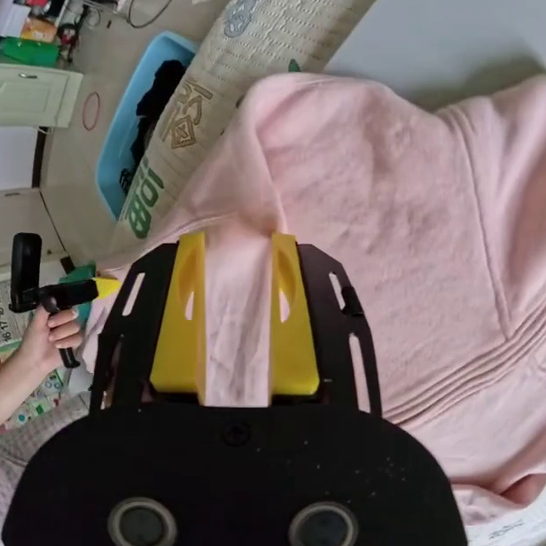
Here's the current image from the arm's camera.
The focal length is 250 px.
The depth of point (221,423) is 5 centimetres.
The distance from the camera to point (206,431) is 5 centimetres.
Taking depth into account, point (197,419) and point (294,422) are 2 centimetres apart.
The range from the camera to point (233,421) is 5 centimetres.
